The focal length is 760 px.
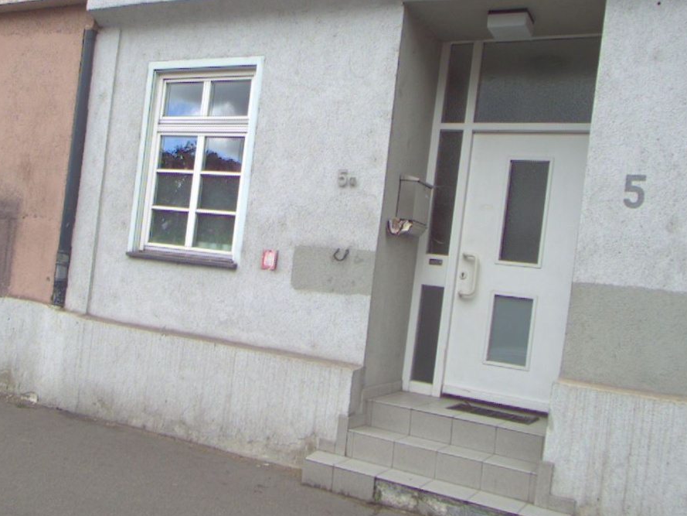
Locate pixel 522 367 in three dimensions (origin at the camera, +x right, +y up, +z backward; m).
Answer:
(1.38, -0.82, -6.17)

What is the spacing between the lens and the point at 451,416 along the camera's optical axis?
6.09 m

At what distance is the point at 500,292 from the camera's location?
628cm

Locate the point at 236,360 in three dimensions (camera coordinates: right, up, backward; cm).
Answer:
(-84, -78, -595)

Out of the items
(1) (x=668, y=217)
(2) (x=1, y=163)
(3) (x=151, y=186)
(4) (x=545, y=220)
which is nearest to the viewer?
(1) (x=668, y=217)

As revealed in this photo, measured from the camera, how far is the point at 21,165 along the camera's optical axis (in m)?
7.22

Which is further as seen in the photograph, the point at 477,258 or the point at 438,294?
the point at 438,294

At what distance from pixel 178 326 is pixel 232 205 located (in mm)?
1127

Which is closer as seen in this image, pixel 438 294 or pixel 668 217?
pixel 668 217

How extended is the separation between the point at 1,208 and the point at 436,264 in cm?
428

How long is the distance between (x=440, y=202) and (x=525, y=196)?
1354 millimetres

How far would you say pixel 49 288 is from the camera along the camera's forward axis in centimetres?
692

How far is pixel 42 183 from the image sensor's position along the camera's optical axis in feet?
23.2

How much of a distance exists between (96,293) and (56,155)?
1.35 m

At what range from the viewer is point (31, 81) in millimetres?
7252

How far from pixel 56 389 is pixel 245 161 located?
2.69 meters

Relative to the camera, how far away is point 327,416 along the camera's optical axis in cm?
557

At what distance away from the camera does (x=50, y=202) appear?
23.0 feet

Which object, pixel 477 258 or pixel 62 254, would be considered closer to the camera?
pixel 477 258

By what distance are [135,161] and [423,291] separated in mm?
2784

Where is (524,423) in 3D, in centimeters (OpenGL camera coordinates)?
(130, -117, -575)

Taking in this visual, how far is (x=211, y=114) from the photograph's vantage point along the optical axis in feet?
21.6

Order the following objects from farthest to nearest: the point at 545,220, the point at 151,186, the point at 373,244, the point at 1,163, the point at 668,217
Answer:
the point at 1,163, the point at 151,186, the point at 545,220, the point at 373,244, the point at 668,217
